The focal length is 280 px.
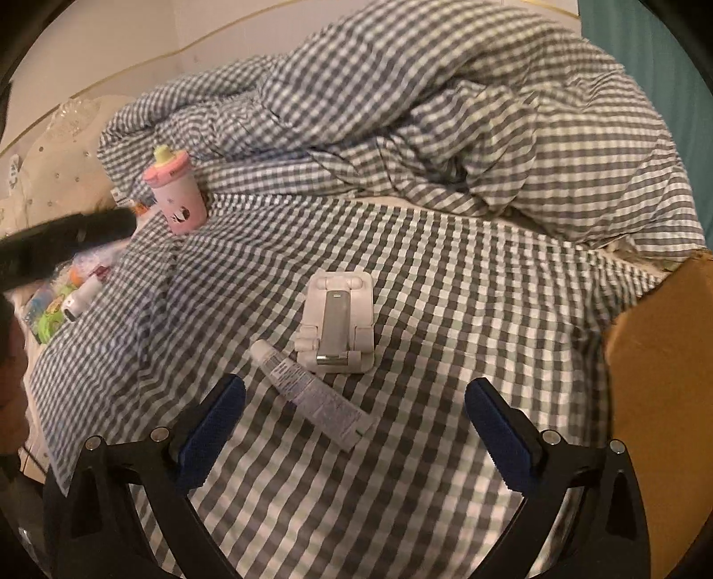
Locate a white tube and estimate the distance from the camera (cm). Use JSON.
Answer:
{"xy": [309, 394], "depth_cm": 20.3}

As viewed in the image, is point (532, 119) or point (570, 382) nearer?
point (570, 382)

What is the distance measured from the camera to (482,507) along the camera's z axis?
0.14 meters

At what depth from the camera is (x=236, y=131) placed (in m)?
0.36

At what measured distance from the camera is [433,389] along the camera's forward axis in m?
0.20

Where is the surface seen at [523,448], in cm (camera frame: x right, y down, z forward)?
(5.1, 4.6, 6.3)

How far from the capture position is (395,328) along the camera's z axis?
24.7cm

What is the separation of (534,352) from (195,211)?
1.758 ft

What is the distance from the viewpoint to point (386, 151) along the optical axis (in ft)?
1.16

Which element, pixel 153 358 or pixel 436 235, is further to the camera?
pixel 436 235

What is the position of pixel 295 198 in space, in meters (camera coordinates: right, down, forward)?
(-0.099, -0.162, 0.417)

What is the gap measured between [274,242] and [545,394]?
352 millimetres

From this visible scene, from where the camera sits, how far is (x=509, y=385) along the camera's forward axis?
0.638 feet

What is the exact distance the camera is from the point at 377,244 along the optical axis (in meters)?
0.33

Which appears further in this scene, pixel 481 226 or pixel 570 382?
pixel 481 226

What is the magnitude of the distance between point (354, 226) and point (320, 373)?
0.21 meters

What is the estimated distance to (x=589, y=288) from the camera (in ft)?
0.76

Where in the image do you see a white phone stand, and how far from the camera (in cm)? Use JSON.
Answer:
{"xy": [337, 328], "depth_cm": 23.0}

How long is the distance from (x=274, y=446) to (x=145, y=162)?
0.69 m
